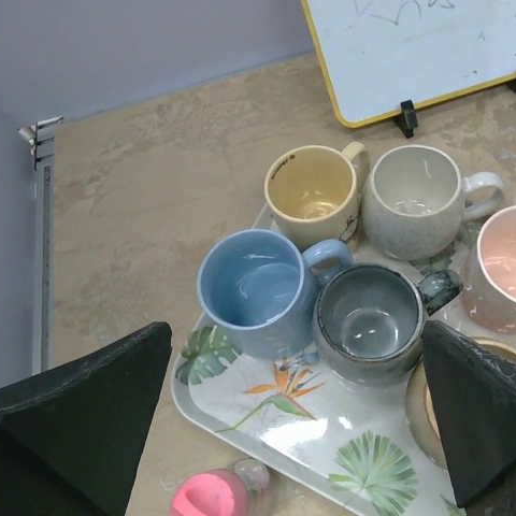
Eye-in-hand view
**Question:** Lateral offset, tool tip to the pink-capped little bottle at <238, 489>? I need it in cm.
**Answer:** Measured left/right from the fingertips, the pink-capped little bottle at <238, 489> sits 4.3 cm left.

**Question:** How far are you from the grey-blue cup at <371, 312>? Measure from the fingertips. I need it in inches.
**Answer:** The separation between the fingertips and the grey-blue cup at <371, 312> measures 9.8 in.

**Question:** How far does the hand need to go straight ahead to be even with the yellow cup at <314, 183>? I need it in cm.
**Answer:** Looking down the gripper's axis, the fingertips are behind the yellow cup at <314, 183> by 24.9 cm.

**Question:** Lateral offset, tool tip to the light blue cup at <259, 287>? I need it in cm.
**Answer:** Measured sideways from the fingers, the position of the light blue cup at <259, 287> is 4.9 cm left.

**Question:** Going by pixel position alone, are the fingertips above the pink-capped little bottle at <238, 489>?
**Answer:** Yes.

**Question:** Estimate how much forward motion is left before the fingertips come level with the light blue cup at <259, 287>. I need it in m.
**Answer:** To be level with the light blue cup at <259, 287>, the gripper must still advance 0.180 m.

